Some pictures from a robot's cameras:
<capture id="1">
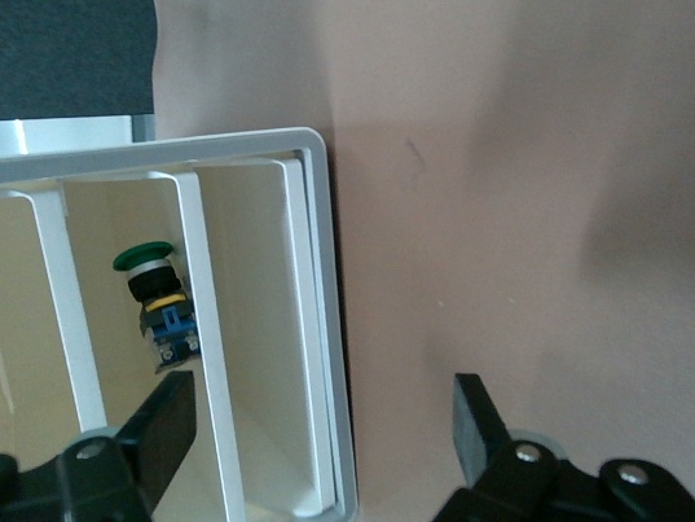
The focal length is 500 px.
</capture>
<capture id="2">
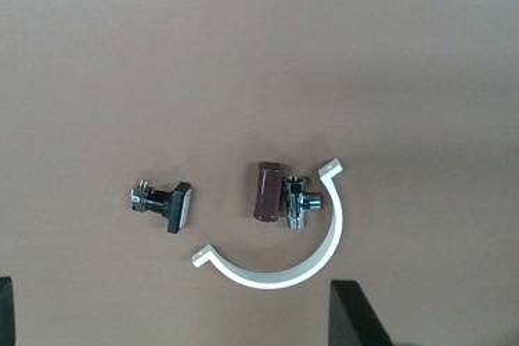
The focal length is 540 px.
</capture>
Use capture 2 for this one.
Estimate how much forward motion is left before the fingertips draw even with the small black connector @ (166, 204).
In the gripper's forward direction, the gap from the tips to the small black connector @ (166, 204) measures 42.3 cm.
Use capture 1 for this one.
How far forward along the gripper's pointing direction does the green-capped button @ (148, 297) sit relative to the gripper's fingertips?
Counting only the direction the gripper points, the green-capped button @ (148, 297) is ahead of the jaw tips by 15.2 cm.
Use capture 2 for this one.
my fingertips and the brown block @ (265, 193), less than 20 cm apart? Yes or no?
No
